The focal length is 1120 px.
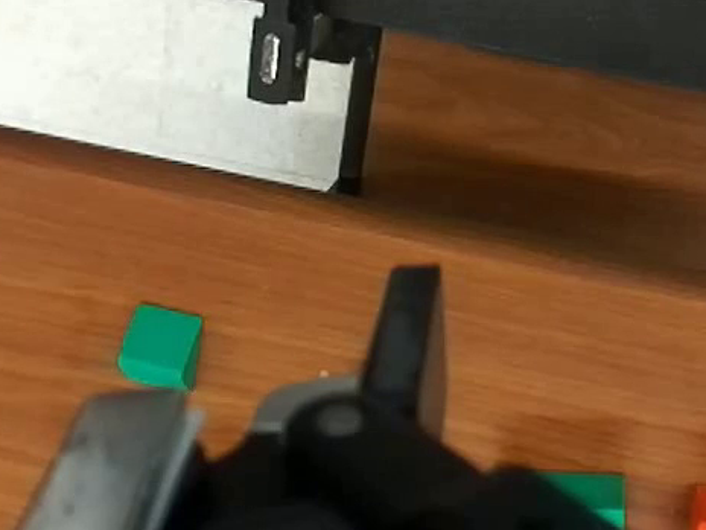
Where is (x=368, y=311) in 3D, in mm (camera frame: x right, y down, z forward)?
(8, 20, 497)

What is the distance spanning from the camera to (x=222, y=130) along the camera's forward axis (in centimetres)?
128.2

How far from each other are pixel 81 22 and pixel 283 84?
2.910 ft

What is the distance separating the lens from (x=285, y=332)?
0.512 m

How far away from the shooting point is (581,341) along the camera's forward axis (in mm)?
478

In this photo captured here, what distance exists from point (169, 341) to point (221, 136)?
79.6cm

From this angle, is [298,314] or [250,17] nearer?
[298,314]

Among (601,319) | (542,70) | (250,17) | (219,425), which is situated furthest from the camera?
(250,17)

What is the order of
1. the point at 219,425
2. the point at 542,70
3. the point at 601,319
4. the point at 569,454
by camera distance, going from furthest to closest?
the point at 542,70 → the point at 219,425 → the point at 569,454 → the point at 601,319

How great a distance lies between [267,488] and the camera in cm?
11.7

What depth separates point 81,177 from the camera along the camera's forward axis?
0.507 m

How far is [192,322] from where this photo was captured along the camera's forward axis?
1.695 ft

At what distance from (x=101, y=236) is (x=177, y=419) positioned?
1.341 feet

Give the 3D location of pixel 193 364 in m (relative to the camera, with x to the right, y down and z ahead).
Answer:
(-0.068, 0.043, 0.519)

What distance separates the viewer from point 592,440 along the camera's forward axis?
496 millimetres

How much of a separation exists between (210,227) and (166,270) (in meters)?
0.030

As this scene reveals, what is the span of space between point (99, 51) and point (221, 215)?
84.9cm

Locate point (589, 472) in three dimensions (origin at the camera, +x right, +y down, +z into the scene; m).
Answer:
(0.107, 0.094, 0.503)

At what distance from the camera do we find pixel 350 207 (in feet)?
1.605

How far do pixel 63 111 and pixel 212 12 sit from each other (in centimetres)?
21.5

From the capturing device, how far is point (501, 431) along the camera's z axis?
1.661 feet
